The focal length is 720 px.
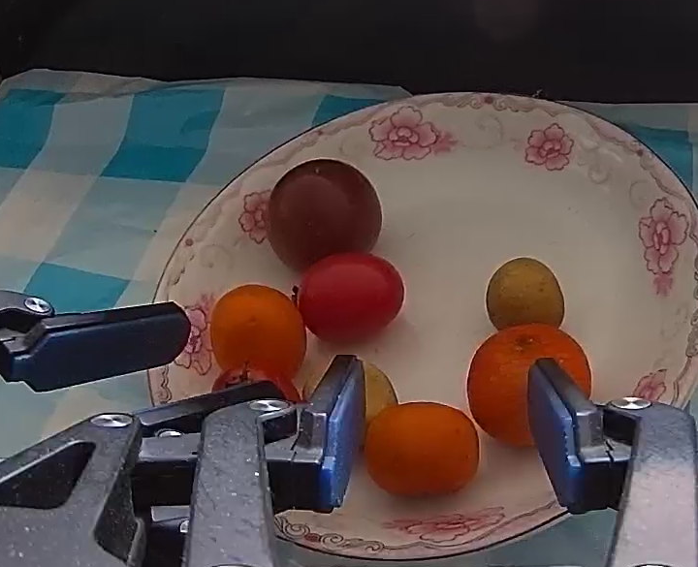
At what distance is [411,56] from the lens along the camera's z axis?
31.7 centimetres

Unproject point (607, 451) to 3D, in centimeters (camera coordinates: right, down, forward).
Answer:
(3.5, 2.4, 9.5)

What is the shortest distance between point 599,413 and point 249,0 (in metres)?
0.280

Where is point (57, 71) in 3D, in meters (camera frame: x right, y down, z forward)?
(-0.186, -0.126, 0.412)

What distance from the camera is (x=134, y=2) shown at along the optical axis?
34.7 centimetres

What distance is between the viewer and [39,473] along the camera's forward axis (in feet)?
0.273

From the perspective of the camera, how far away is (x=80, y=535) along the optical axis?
2.59 inches

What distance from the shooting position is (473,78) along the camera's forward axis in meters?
0.316

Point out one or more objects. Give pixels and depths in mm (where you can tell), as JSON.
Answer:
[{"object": "larger pebbly orange", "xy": [514, 394]}, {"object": "dark purple plum", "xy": [325, 213], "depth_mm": 243}, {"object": "oval red tomato", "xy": [351, 295], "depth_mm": 228}, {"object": "small orange", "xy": [422, 448], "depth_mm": 185}]

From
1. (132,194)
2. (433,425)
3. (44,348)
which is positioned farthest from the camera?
(132,194)

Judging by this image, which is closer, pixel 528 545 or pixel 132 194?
pixel 528 545

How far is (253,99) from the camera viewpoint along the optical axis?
347mm

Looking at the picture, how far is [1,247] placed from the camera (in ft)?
1.101

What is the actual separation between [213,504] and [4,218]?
1.071ft

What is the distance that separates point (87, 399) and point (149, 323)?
0.097 metres

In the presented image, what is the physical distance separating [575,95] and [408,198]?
9.8 centimetres

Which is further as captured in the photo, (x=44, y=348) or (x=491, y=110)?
(x=491, y=110)

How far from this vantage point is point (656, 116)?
0.280 meters
